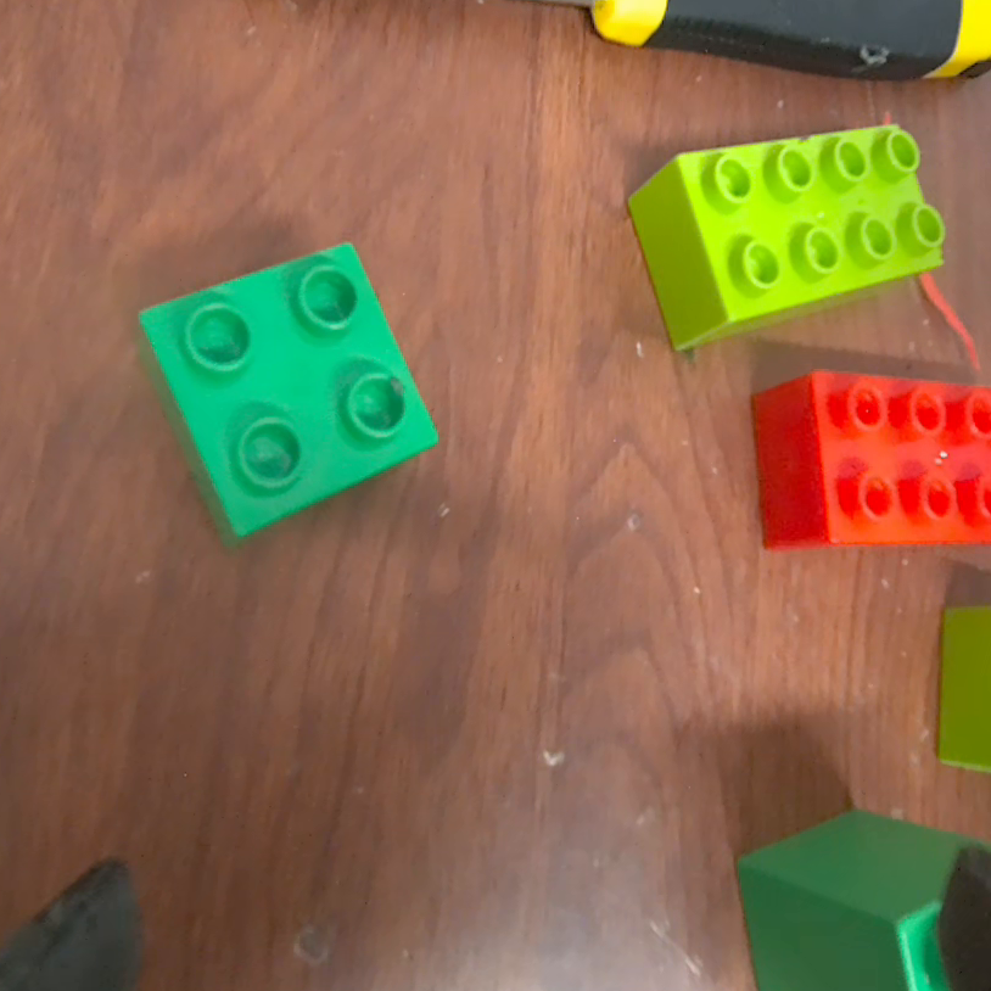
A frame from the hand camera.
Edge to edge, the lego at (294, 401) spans 31 mm.
